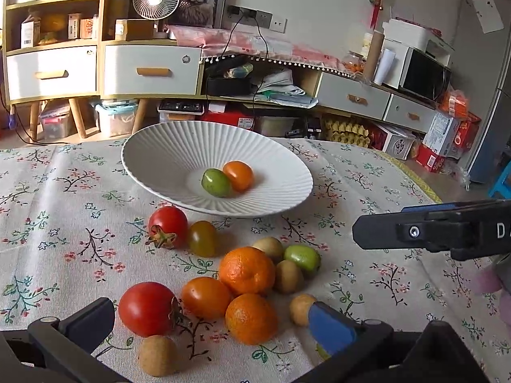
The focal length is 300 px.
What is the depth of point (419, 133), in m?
1.456
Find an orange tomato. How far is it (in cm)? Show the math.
Location: (206, 297)
Edge pixels: (195, 316), (215, 279)
Size in pixels = sqrt((215 - 195)^2 + (316 - 279)^2) = 42 px
Real size: about 3.0 cm
Distance = focal length * real size / size in pixels = 300 * 3.0 / 42 = 21.4 cm
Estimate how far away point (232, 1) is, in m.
1.067
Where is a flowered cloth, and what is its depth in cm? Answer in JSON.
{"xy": [16, 218], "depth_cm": 25.6}
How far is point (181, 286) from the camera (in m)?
0.233
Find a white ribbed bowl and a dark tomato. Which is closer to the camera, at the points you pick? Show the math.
White ribbed bowl: pixel (180, 153), depth: about 35.6 cm
Dark tomato: pixel (202, 239), depth: about 25.0 cm
Comparison: 25.0 < 35.6
Closer: dark tomato
